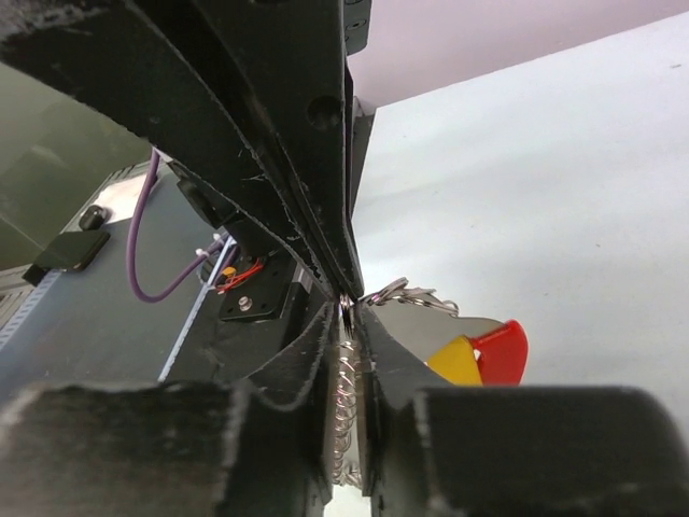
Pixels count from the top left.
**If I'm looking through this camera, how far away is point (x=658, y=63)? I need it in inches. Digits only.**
16.4

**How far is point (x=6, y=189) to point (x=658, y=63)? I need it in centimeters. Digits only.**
166.9

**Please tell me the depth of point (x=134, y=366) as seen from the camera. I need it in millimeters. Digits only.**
431

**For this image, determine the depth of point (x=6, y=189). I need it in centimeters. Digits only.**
132.6

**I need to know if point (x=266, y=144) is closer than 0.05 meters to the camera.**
No

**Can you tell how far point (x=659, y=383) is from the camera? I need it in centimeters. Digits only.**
23.3

